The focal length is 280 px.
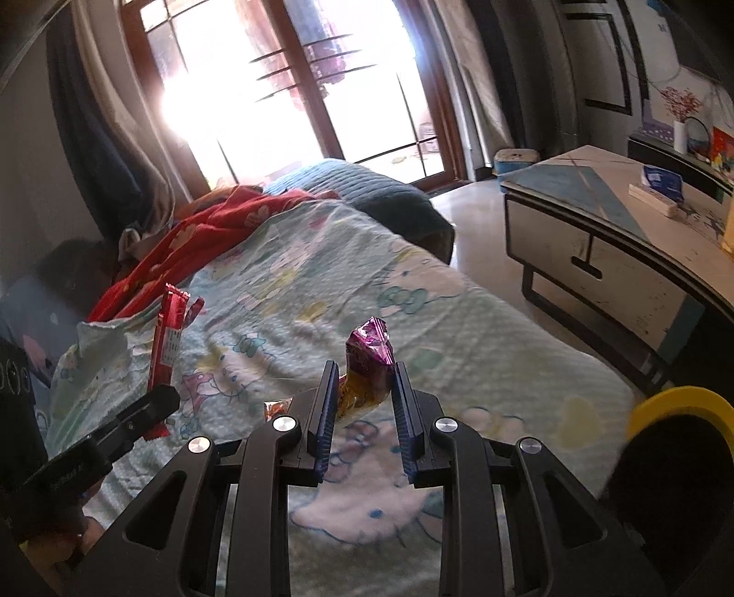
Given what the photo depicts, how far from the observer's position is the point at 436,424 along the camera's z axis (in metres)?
0.079

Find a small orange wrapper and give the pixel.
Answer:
(275,407)

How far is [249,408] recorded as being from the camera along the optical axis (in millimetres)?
202

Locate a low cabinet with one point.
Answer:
[610,239]

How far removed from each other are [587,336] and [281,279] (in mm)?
902

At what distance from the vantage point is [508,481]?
0.200 feet

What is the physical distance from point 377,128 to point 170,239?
151.6 cm

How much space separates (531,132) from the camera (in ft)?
4.850

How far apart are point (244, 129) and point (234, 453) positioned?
1741 millimetres

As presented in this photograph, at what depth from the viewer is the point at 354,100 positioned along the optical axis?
4.705 ft

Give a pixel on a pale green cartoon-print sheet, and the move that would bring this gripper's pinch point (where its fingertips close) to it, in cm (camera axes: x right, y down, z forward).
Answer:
(321, 285), offset (-4.8, -5.4, 17.0)

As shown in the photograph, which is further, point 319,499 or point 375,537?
point 319,499

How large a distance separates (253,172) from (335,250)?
1.473m

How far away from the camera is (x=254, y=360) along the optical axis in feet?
0.797

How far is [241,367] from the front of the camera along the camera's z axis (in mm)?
240

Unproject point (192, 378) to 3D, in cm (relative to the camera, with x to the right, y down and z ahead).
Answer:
(-17.6, 7.9, 24.1)

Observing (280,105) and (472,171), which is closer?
(280,105)

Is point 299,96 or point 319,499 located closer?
point 319,499

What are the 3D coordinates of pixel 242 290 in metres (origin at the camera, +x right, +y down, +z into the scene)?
(-0.163, -0.016, 0.351)

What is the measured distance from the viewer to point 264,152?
1.429m
